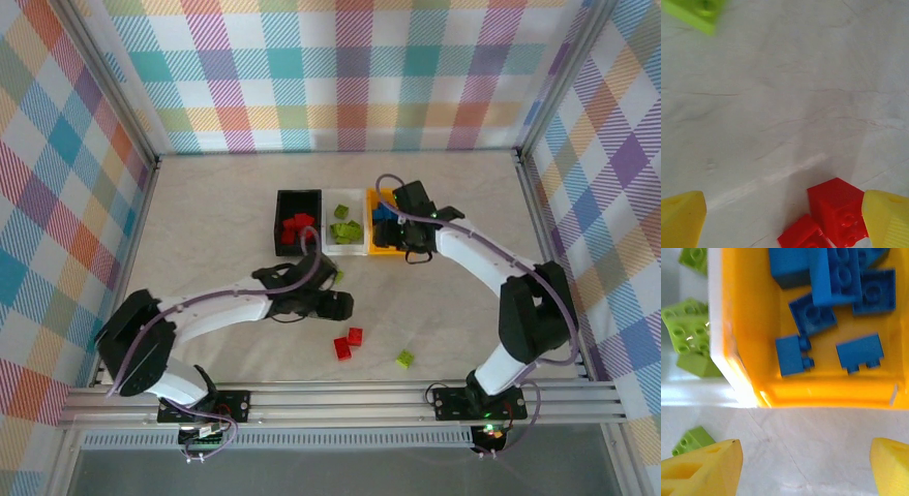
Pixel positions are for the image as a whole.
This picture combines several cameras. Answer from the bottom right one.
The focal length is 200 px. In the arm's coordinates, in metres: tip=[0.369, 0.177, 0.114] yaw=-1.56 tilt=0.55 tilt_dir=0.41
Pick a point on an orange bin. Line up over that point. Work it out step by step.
Orange bin: pixel (830, 393)
Going straight down, the gripper lands at: (829, 414)
Gap right in the image ≈ 0.006 m
Gap up in the image ≈ 0.022 m
Image right, in the arm's axes = (cos(yaw), sin(yaw)) = (cos(-1.56), sin(-1.56)) = (0.011, -1.000)
Image up, in the arm's axes = (-sin(yaw), cos(yaw)) = (1.000, 0.011)
Move = gap right * image right + gap up * image up = 0.006 * (0.011, -1.000) + 0.022 * (1.000, 0.011) = (0.022, -0.006) m
Goal = tip + move = (0.369, 0.177) + (0.022, -0.006) = (0.391, 0.171) m
Length of the move = sqrt(0.022^2 + (-0.006)^2) = 0.023 m
Lined up to begin with (within 0.02 m)? 0.023 >= 0.02, so no
